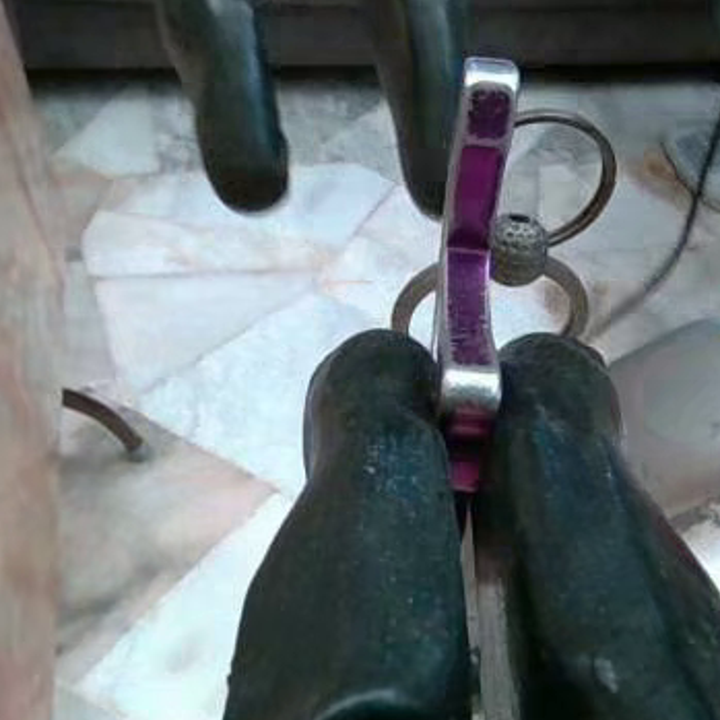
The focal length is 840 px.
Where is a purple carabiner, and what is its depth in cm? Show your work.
Location: (487, 108)
Edge pixels: (459, 492), (485, 59)
Span in pixels = √((485 - 459)² + (492 - 59)²) = 434 px
Physical span ≈ 4.6 cm
Distance = focal length · physical span / span in pixels = 840 · 4.6 / 434 = 8.9 cm
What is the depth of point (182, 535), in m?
0.95
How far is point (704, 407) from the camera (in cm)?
32.3
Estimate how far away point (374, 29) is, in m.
0.20
